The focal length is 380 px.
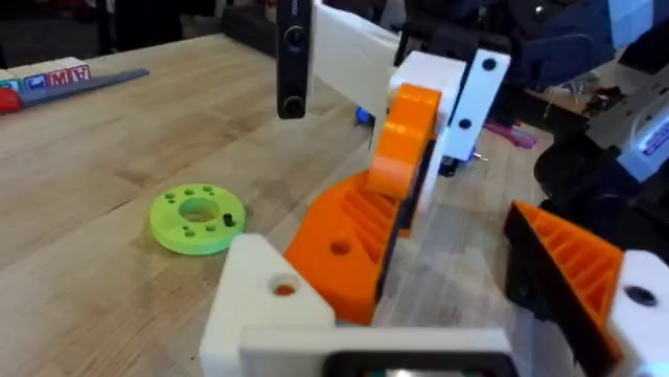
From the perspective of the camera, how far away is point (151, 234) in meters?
0.358

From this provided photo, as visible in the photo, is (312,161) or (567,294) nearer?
(567,294)

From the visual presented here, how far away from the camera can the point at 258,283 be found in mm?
120

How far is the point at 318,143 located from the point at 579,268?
46.7 centimetres

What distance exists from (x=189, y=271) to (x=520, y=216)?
27.6 cm

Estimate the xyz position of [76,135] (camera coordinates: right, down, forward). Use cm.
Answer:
(-30.3, -6.7, 45.2)

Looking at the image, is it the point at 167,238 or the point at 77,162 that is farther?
the point at 77,162

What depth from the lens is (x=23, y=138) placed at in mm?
425

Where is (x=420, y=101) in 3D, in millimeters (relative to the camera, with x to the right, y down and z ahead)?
(40, -41, 170)

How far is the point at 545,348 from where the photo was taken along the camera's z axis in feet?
1.181

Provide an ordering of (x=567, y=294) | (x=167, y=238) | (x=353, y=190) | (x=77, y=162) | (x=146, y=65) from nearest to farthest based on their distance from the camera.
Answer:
(x=567, y=294)
(x=353, y=190)
(x=167, y=238)
(x=77, y=162)
(x=146, y=65)

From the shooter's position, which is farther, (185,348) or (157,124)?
(157,124)

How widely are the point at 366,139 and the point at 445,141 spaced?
1.245ft

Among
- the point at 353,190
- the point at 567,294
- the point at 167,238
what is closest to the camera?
the point at 567,294

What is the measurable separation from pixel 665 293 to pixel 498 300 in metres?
0.307

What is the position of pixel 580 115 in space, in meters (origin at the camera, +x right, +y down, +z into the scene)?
(1.137, -0.349, 1.736)

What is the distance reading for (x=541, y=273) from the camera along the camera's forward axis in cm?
13.8

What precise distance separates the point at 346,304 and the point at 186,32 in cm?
263.5

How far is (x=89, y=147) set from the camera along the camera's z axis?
439 millimetres

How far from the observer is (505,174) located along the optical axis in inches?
25.00

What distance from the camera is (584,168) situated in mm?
368

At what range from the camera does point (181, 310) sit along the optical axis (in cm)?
30.3

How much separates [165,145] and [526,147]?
650 mm
